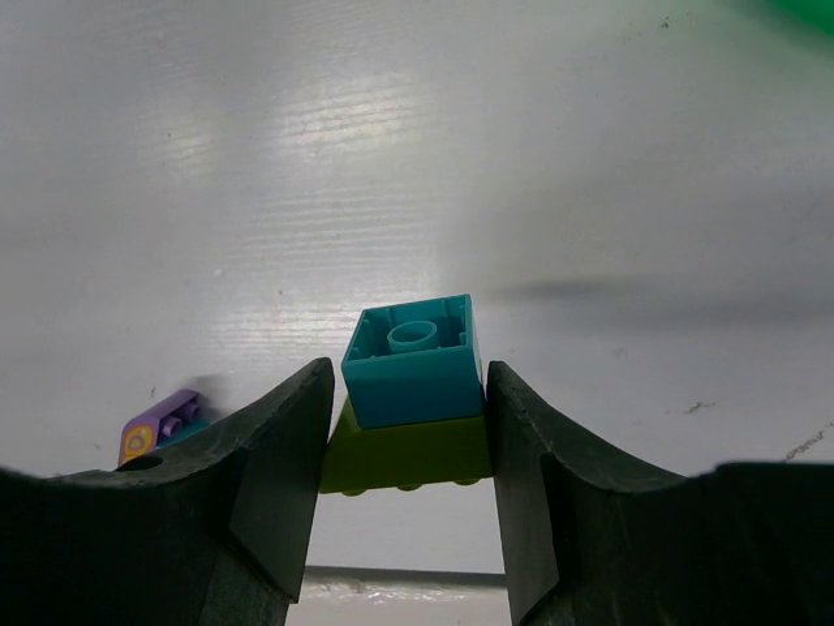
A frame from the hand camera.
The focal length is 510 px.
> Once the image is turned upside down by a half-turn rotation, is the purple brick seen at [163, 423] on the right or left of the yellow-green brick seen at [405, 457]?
right
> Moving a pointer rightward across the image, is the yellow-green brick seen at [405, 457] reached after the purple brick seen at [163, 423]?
yes
